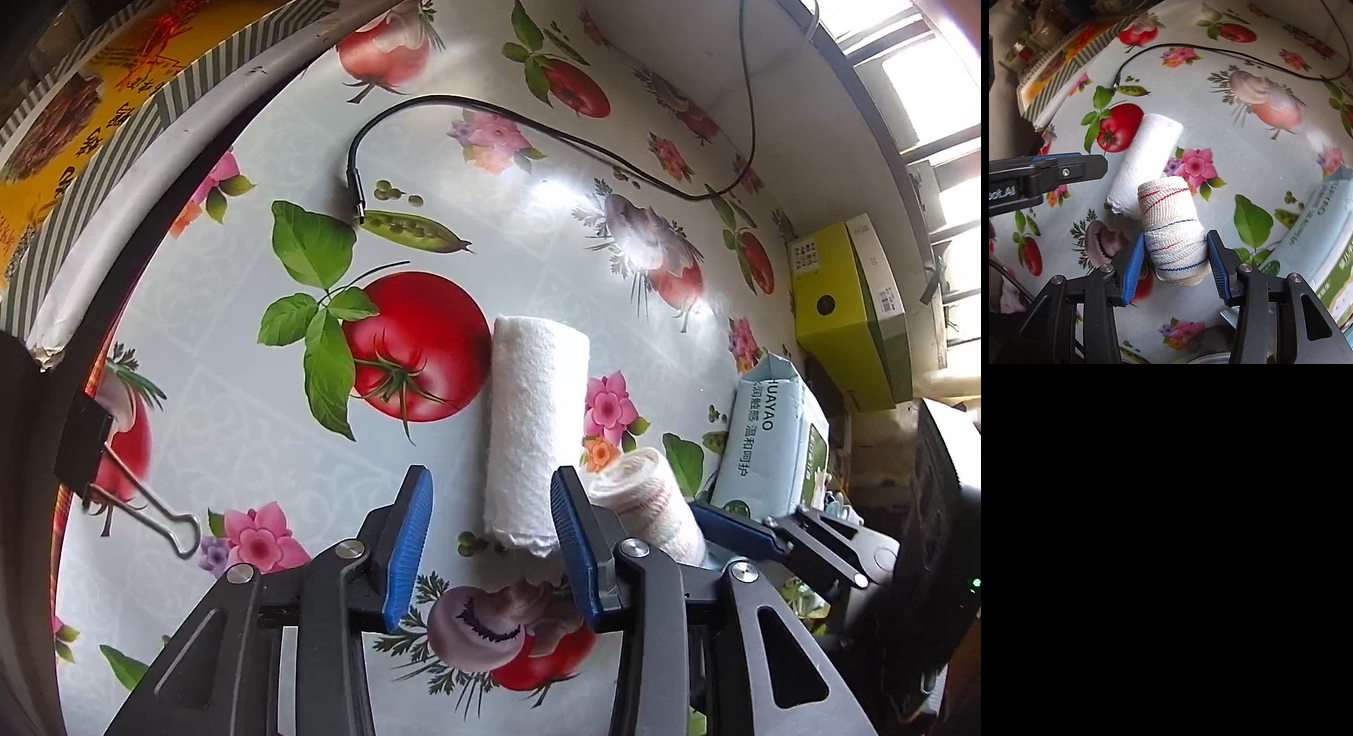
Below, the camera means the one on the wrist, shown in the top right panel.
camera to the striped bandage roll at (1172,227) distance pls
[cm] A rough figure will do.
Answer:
around 11 cm
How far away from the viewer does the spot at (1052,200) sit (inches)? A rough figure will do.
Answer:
around 8 in
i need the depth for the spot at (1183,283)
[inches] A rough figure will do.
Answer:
around 4 in
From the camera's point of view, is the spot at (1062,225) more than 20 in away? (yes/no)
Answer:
no
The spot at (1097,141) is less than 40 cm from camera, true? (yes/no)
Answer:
yes
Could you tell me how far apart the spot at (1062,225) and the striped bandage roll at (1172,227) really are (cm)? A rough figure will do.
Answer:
around 17 cm
